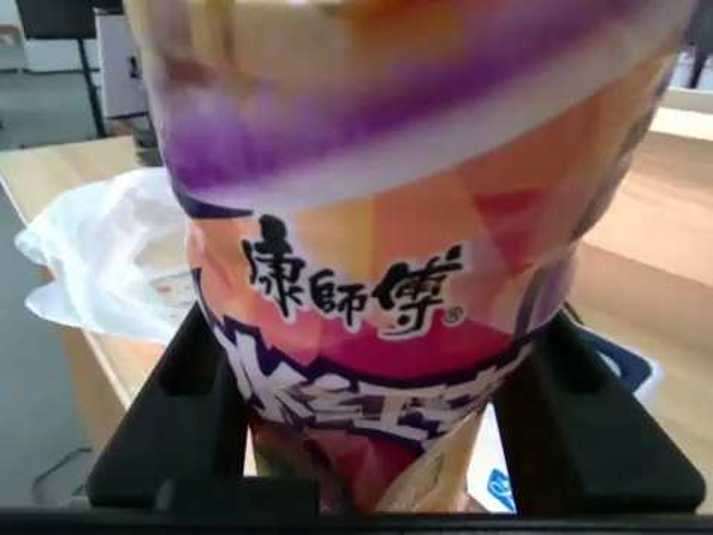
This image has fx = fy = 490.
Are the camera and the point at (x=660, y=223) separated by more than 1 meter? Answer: no
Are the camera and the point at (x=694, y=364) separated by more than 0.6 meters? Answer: no
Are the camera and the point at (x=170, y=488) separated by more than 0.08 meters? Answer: no
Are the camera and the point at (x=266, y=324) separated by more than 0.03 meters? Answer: yes
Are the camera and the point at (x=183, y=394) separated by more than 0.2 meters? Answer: no
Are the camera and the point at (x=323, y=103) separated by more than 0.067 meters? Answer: no
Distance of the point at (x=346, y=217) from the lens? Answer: 0.06 meters
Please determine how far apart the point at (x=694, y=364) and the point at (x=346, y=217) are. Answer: 0.40 meters
